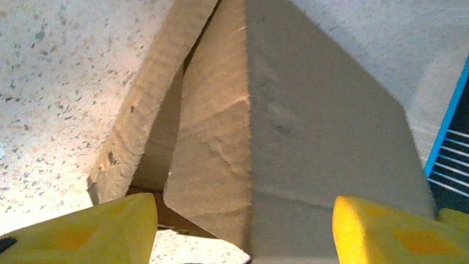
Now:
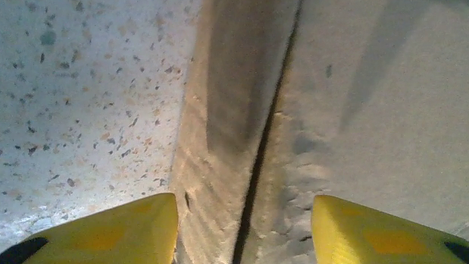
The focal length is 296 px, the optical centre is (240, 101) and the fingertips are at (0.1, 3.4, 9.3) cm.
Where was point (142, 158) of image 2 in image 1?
[78, 124]
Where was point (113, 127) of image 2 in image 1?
[64, 98]
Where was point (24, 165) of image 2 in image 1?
[0, 107]
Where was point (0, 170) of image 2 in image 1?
out of view
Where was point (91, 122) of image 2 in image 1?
[51, 91]
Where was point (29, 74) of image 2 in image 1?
[22, 53]
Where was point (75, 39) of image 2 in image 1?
[56, 40]
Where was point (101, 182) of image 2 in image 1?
[46, 133]
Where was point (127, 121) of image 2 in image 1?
[75, 96]
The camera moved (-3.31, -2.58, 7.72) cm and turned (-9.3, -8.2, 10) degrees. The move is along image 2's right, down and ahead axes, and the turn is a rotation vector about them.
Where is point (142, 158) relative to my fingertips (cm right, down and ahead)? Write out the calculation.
In image 1: (78, 124)
Lens distortion: small
With the camera's turn undone = (78, 124) rotated by (9.3, 8.2, -10) degrees = (132, 98)
Shift in y = 98 − 158 = -60 px
Pixels from centre = 98 − 101 = -3 px
Depth = (focal length × move down − pixels from centre × move ahead) ÷ shift = (296 × (-2.58) − (-3) × 7.72) ÷ (-60) = (-763.68 − (-23.16)) ÷ (-60) = -740.52 ÷ (-60) = 12.3 cm
Right of the camera = (x − centre x) × depth ÷ focal length = (142 − 240) × 12.3 ÷ 296 = -4.1 cm
Down from the camera = (y − centre y) × depth ÷ focal length = (158 − 101) × 12.3 ÷ 296 = 2.4 cm
Offset = (right, down, depth) − fingertips = (-4.1, 2.4, 12.3) − (0.1, 3.4, 9.3) = (-4.2, -1.0, 3.0) cm
If I closed now, would that point be between the fingertips? no
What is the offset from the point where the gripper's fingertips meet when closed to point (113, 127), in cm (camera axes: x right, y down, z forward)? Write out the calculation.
In image 1: (64, 98)
Lens distortion: small
With the camera's turn undone = (64, 98) rotated by (9.3, 8.2, -10) degrees = (114, 77)
Shift in y = 77 − 127 = -50 px
Pixels from centre = 77 − 101 = -24 px
Depth = (focal length × move down − pixels from centre × move ahead) ÷ shift = (296 × (-2.58) − (-24) × 7.72) ÷ (-50) = (-763.68 − (-185.28)) ÷ (-50) = -578.4 ÷ (-50) = 11.6 cm
Right of the camera = (x − centre x) × depth ÷ focal length = (113 − 240) × 11.6 ÷ 296 = -5.0 cm
Down from the camera = (y − centre y) × depth ÷ focal length = (127 − 101) × 11.6 ÷ 296 = 1.0 cm
Offset = (right, down, depth) − fingertips = (-5.0, 1.0, 11.6) − (0.1, 3.4, 9.3) = (-5.1, -2.4, 2.3) cm
If I closed now, would that point be between the fingertips? no
